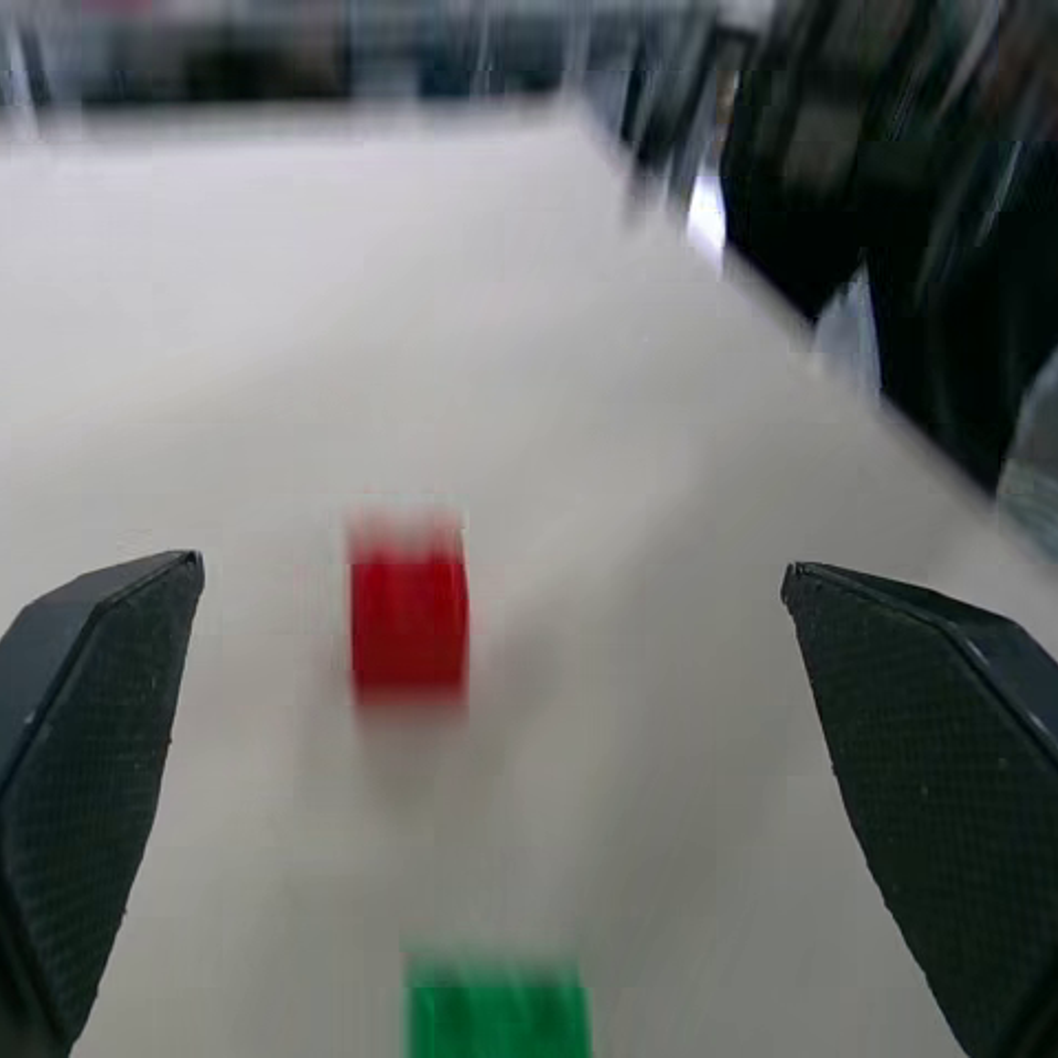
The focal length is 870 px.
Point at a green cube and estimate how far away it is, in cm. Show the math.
Position in the image: (494, 1015)
Opposite edges: (404, 1007), (589, 1007)
Size in the image = 589 − 404 = 185 px
Actual size ≈ 3.1 cm
Distance = focal length × actual size / size in the image = 870 × 3.1 / 185 = 14.6 cm
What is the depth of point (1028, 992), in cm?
6.3
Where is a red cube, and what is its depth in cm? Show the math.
Position in the image: (408, 613)
Opposite edges: (352, 611), (469, 609)
Size in the image = √((469 − 352)² + (611 − 609)²) = 117 px
Actual size ≈ 3.0 cm
Distance = focal length × actual size / size in the image = 870 × 3.0 / 117 = 22.3 cm
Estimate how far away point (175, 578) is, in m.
0.095
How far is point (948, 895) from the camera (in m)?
0.071
